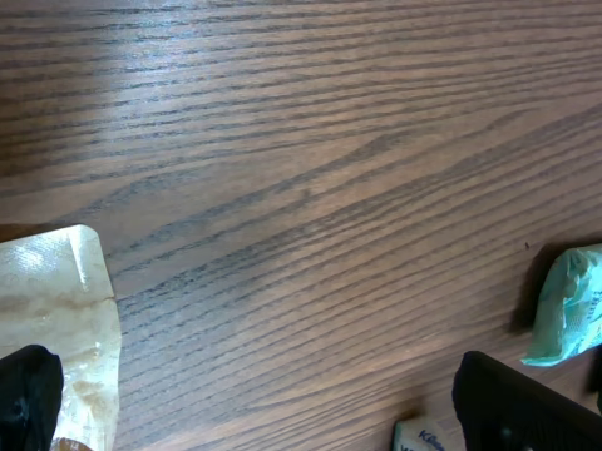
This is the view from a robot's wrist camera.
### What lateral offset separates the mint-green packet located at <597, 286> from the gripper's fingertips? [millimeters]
194 millimeters to the right

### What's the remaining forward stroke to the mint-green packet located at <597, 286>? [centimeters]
12 centimeters

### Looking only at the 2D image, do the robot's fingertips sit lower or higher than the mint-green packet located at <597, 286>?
lower

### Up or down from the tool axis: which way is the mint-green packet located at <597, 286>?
down

